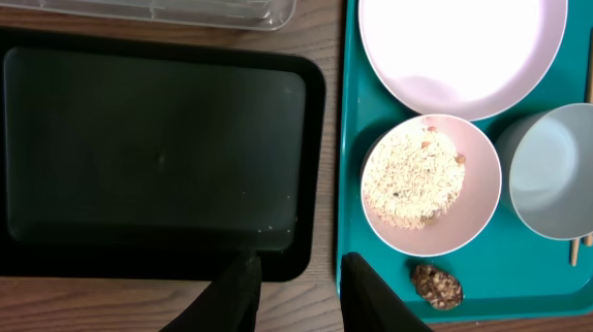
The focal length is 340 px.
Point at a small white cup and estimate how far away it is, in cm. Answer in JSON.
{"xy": [563, 147], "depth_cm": 32.7}
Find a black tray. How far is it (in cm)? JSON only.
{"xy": [148, 140], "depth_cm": 28.9}
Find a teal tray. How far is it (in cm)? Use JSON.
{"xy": [522, 281], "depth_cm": 35.0}
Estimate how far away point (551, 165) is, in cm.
32.9
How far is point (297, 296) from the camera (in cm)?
32.8
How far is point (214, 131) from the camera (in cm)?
29.4
